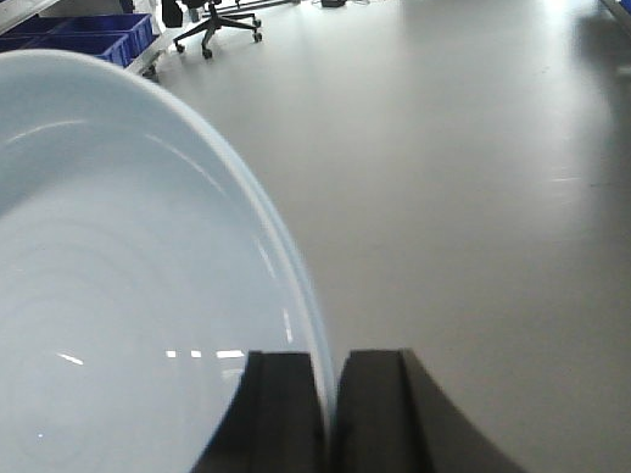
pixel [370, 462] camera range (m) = 0.1
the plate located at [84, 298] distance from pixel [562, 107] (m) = 2.4
